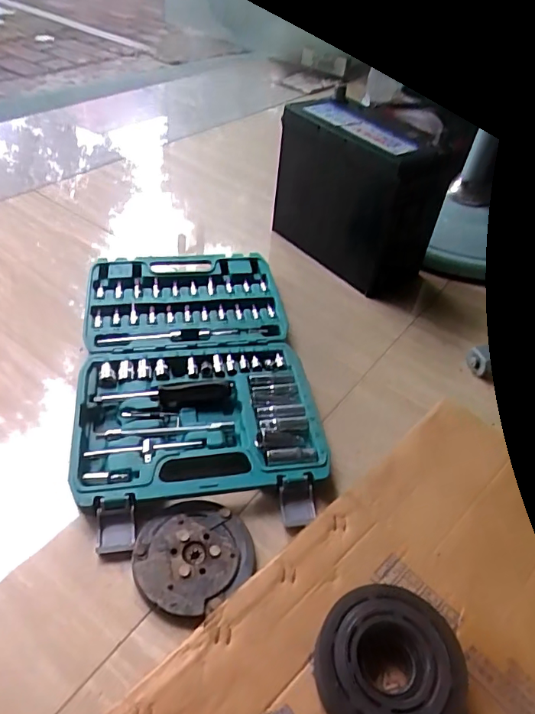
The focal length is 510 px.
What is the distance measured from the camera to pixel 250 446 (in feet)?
1.645

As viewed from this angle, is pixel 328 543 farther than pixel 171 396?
No

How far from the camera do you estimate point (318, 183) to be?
0.763 metres

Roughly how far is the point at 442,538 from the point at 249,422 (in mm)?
215

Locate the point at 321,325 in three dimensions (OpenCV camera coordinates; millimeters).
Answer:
(73, -43, 683)

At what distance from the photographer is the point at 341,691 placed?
0.344 meters

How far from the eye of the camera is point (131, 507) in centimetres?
45.4

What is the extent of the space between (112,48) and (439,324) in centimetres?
202.4

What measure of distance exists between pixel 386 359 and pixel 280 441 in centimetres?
21.4

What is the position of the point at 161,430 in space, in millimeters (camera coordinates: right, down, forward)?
(-108, 74, 516)

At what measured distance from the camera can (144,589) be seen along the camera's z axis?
41.2cm

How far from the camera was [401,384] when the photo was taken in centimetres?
62.0

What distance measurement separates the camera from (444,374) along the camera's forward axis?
641 millimetres

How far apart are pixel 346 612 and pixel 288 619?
2.07 inches

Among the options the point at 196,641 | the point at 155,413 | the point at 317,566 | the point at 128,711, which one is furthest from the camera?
the point at 155,413

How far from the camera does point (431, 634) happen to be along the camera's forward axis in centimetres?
37.0

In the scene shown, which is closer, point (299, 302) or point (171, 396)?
point (171, 396)

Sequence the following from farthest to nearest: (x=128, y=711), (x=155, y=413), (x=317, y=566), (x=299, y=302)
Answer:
(x=299, y=302) → (x=155, y=413) → (x=317, y=566) → (x=128, y=711)

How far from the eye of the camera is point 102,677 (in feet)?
1.237

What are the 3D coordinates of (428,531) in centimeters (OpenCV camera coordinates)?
(14.8, 16.1, 46.5)

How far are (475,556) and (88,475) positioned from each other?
35.7 centimetres

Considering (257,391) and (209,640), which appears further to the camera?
(257,391)

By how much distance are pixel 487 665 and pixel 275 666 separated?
0.534 feet
